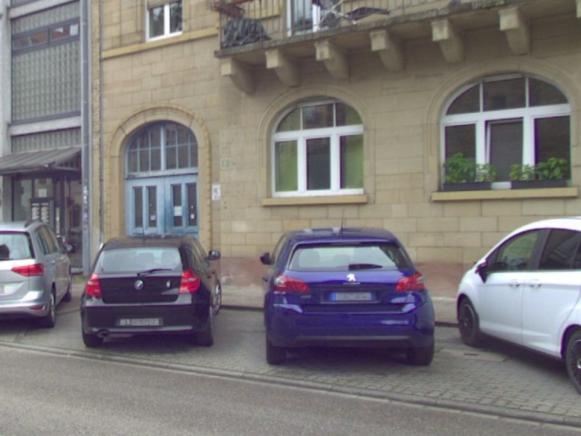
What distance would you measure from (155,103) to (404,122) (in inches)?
234

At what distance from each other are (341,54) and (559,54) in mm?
3448

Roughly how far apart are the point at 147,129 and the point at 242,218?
12.1 ft

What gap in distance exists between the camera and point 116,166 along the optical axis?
17591 millimetres

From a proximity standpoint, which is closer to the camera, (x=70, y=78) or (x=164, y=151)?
(x=164, y=151)

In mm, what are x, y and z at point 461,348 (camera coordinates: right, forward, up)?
(1976, 9688, -1526)

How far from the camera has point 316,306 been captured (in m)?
7.94

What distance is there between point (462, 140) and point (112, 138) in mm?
7815

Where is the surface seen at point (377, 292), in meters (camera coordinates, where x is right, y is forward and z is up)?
(0.84, 8.01, -0.74)

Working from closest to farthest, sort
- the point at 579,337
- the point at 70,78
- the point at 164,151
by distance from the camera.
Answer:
1. the point at 579,337
2. the point at 164,151
3. the point at 70,78

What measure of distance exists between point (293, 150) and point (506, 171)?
4.12m

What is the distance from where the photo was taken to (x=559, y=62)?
12875 mm

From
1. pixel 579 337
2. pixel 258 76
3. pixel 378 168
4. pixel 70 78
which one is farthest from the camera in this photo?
pixel 70 78

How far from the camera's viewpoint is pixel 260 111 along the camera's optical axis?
15258 millimetres

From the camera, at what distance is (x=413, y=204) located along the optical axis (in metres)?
13.9

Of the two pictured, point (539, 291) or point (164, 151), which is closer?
point (539, 291)

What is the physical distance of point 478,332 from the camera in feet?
32.2

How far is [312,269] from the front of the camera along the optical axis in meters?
8.08

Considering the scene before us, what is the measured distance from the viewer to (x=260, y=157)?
15269 mm

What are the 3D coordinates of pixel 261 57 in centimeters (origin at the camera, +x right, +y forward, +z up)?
(-59, 1453, 300)

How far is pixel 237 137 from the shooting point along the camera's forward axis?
15.5 meters

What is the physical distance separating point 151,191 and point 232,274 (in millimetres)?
3424

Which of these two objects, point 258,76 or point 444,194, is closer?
point 444,194
